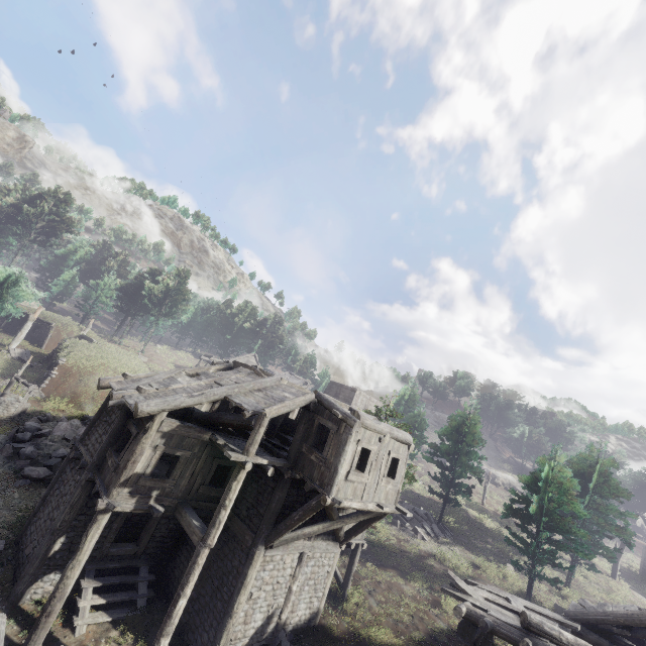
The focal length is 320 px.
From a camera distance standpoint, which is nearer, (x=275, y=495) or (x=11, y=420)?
(x=275, y=495)

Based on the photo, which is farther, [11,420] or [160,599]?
[11,420]

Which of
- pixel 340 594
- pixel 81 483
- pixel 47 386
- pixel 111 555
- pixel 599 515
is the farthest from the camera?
pixel 599 515

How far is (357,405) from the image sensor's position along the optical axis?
1396 inches

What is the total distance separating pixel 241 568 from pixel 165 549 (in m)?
4.91

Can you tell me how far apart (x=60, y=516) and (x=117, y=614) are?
4.22 metres

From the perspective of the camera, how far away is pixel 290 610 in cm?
1320

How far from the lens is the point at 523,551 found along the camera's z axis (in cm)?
2075

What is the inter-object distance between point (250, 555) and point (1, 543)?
9.43 metres

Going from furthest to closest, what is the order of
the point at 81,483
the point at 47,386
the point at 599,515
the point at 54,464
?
the point at 599,515 → the point at 47,386 → the point at 54,464 → the point at 81,483

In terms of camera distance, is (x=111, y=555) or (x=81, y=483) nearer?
(x=81, y=483)

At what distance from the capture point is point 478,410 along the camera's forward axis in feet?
98.3

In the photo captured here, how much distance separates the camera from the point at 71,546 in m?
11.9

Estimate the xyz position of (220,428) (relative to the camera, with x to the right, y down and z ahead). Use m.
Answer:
(-5.07, 5.21, 15.97)

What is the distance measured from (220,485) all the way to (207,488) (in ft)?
2.58

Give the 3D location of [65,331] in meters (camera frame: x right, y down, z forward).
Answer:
(-28.49, 0.95, 35.69)

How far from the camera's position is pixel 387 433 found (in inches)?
524

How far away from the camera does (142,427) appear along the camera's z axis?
463 inches

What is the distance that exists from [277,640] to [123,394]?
37.0 feet

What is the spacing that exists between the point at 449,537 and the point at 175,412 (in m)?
25.8

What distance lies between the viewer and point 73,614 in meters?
11.4

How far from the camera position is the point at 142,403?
11156 millimetres

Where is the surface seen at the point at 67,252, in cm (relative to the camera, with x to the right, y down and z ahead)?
(-4382, -1201, 5531)
